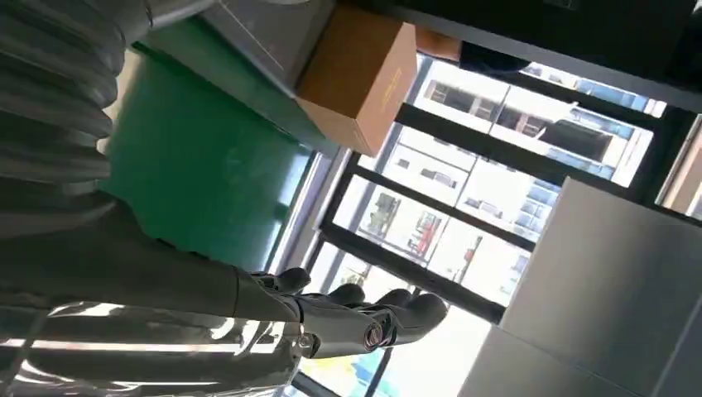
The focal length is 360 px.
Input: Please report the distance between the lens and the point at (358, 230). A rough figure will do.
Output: 2.9 m
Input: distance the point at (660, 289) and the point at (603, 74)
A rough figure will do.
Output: 2.5 m
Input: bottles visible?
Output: no
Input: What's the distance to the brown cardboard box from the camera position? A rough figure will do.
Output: 0.5 m
